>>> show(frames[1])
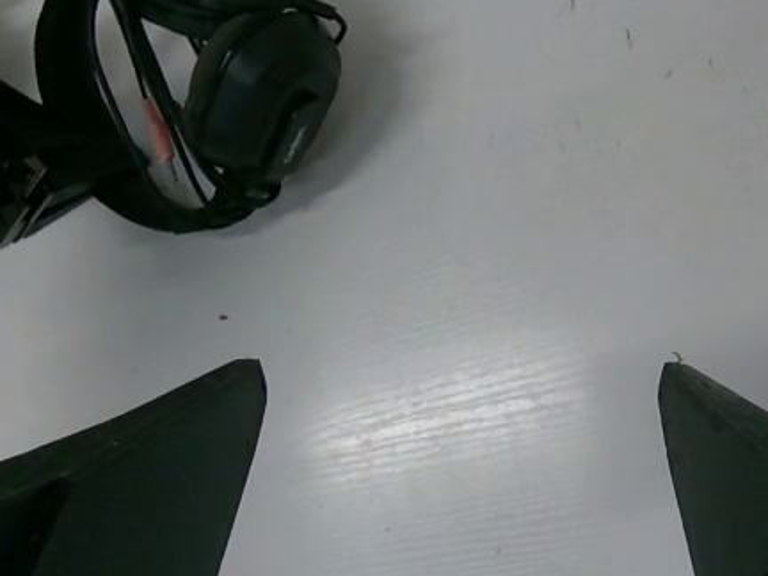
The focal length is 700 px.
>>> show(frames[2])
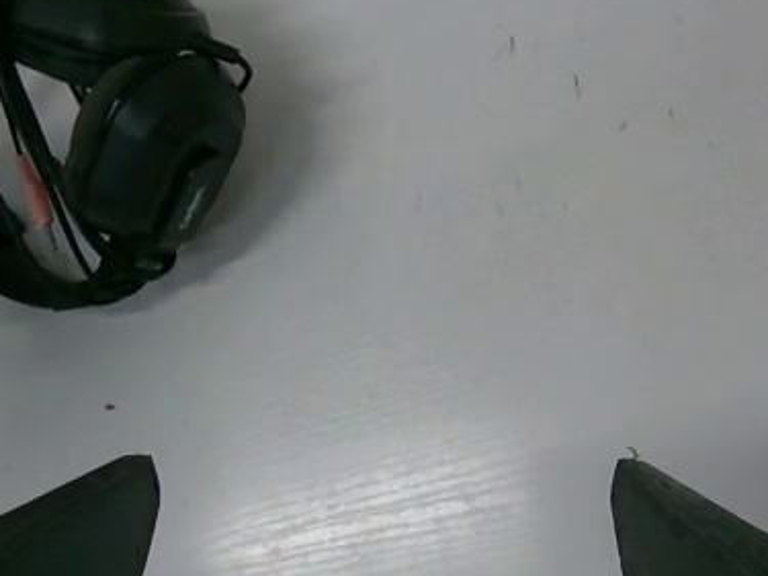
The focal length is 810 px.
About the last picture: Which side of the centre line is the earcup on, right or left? left
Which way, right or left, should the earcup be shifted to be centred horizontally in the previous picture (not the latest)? right
